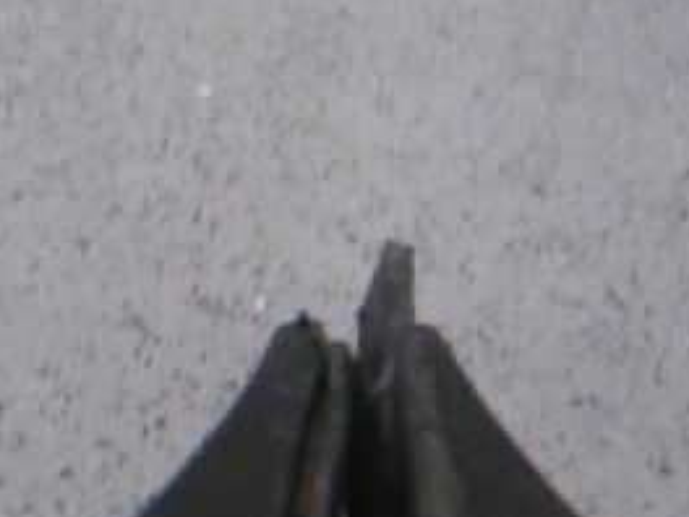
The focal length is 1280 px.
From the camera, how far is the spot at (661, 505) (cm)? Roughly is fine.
21 centimetres.
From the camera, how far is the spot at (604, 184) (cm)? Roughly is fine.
30 centimetres.
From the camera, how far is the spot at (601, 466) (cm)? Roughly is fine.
22 centimetres.
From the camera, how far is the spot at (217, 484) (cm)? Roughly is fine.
9 centimetres.
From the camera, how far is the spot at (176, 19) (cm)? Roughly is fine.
35 centimetres.
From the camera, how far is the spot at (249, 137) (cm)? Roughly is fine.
30 centimetres.
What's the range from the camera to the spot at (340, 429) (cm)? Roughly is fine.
11 centimetres.
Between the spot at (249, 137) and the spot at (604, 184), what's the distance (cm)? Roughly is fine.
8 centimetres.
